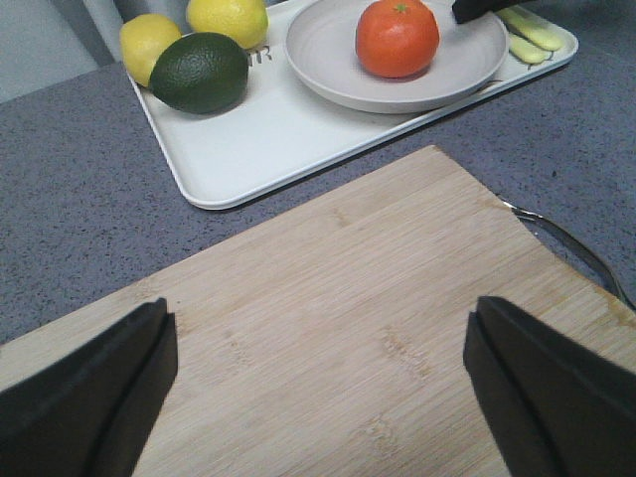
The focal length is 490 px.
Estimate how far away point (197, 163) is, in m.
0.399
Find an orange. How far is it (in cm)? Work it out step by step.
Pixel: (396, 32)
Opposite edges: (356, 39), (439, 39)
Span in the image = 439 - 356 = 83 px
Actual span ≈ 7.0 cm
Distance = focal length * actual span / span in the image = 490 * 7.0 / 83 = 41.3 cm
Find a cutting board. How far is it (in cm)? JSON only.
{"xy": [321, 320], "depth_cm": 27.9}
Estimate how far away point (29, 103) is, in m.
0.486
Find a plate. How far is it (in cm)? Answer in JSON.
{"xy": [321, 34], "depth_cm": 51.4}
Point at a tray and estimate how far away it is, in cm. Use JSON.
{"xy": [285, 133], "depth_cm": 41.3}
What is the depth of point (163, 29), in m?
0.441
